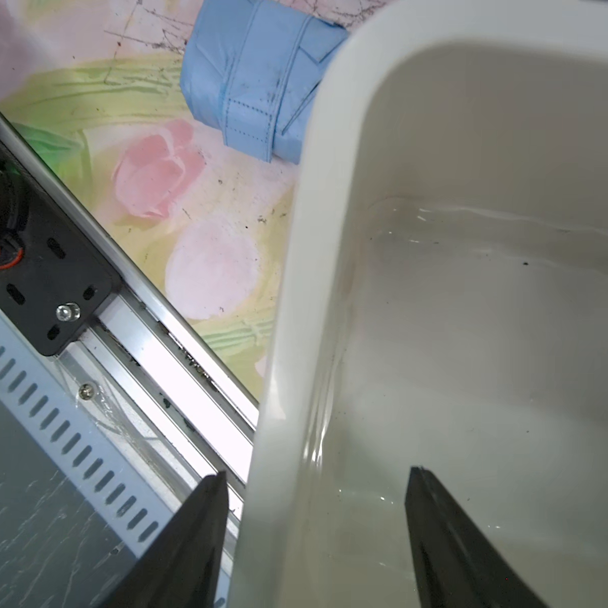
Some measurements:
planar TCP move to the storage box at column 326, row 210	right: 0.1 in and up: 2.7 in
the storage box at column 326, row 210 along-axis distance ahead of gripper	0.6 in
